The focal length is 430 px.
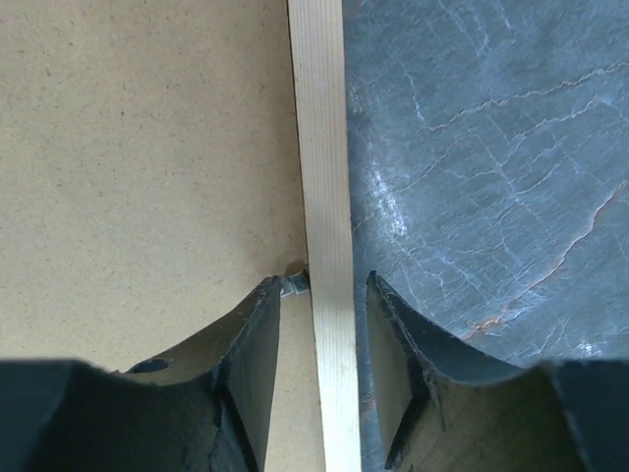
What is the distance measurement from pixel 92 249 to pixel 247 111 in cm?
7.6

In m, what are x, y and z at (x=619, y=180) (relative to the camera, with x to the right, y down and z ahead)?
(0.116, -0.021, 0.157)

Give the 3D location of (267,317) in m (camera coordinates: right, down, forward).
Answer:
(-0.012, 0.021, 0.112)

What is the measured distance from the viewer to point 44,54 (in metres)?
0.13

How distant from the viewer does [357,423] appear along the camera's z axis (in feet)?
0.62

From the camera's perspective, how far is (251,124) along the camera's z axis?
0.14 metres

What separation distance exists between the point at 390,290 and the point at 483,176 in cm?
6.2

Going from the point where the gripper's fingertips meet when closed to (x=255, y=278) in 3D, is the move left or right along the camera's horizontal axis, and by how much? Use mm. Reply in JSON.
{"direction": "left", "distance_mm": 26}

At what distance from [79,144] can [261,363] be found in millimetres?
99

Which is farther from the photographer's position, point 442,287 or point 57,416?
point 442,287

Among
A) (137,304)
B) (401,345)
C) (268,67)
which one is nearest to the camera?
(401,345)

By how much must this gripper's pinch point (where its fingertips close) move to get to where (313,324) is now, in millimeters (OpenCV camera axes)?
(-4, 18, 19)

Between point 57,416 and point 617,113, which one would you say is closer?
point 57,416

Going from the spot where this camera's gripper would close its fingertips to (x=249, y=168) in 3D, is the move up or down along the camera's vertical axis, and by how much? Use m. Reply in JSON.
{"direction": "up", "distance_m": 0.041}

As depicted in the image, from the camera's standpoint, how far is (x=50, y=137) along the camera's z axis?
143mm

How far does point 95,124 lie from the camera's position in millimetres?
141

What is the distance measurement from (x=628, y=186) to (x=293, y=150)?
0.421 feet

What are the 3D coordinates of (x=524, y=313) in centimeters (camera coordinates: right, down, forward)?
(8.9, 3.3, 17.6)

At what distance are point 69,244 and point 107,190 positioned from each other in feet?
0.09

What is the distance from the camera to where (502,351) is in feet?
0.60

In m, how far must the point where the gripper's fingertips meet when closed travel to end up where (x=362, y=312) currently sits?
0.03

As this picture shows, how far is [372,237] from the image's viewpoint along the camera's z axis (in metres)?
0.16

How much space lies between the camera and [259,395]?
0.10 metres

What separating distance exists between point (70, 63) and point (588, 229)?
194mm

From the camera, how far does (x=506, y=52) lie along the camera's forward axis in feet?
0.46

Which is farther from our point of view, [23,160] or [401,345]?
[23,160]

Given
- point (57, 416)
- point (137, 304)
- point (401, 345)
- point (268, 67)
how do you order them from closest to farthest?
point (57, 416)
point (401, 345)
point (268, 67)
point (137, 304)
